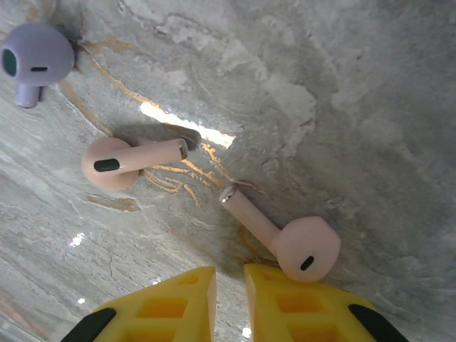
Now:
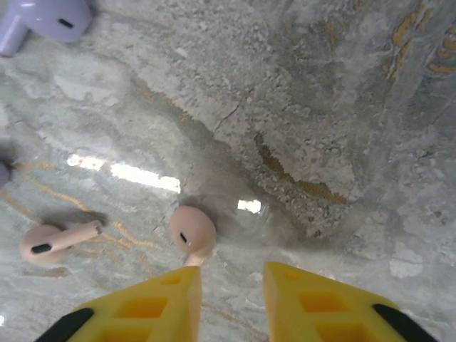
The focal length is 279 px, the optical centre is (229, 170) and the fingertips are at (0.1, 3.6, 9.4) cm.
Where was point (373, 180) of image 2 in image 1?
out of view
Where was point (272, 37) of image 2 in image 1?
out of view
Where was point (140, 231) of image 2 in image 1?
[241, 163]
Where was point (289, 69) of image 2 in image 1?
out of view
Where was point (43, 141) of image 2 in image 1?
[122, 2]
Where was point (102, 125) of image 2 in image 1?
out of view
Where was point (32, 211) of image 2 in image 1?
[100, 117]
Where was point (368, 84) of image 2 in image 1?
out of view
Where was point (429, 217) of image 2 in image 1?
out of view
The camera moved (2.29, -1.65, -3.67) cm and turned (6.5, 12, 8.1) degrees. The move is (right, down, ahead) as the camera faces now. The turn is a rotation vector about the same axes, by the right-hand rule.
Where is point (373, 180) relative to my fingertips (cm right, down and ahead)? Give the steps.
Same point in image 1: out of view, so can't triangulate
Estimated depth ~ 8.8 cm
Right of the camera = (x - centre x) * depth / focal length = (373 - 229) * 8.8 / 279 = 4.5 cm
Down from the camera = (y - centre y) * depth / focal length = (180 - 170) * 8.8 / 279 = 0.3 cm
From the fingertips = (right, down, depth) - fingertips = (4.5, 0.3, 8.8) - (0.1, 3.6, 9.4) = (4.4, -3.3, -0.6) cm
Is that point where the fingertips would close? no
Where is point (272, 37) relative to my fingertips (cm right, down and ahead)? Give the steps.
Same point in image 1: out of view, so can't triangulate
Estimated depth ~ 7.5 cm
Right of the camera = (x - centre x) * depth / focal length = (272 - 229) * 7.5 / 279 = 1.2 cm
Down from the camera = (y - centre y) * depth / focal length = (37 - 170) * 7.5 / 279 = -3.6 cm
From the fingertips = (right, down, depth) - fingertips = (1.2, -3.6, 7.5) - (0.1, 3.6, 9.4) = (1.1, -7.2, -1.9) cm
Is that point where the fingertips would close? no
